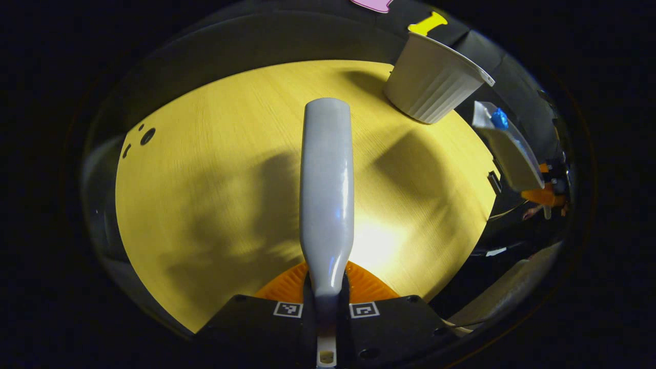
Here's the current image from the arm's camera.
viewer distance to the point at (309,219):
9.0 cm
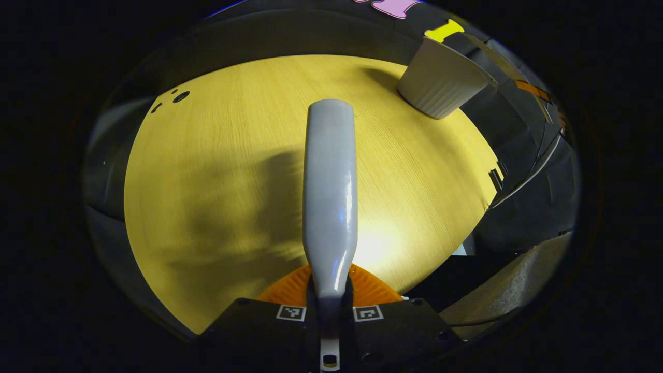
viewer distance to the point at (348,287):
8.7 cm
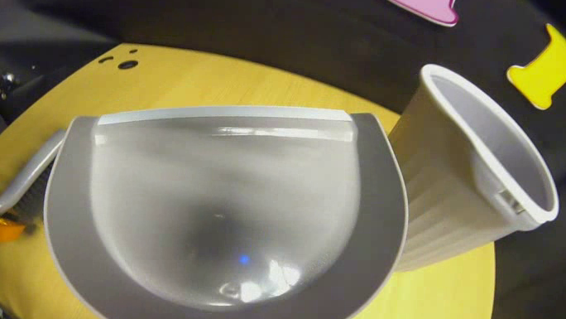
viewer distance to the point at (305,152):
17.8 cm
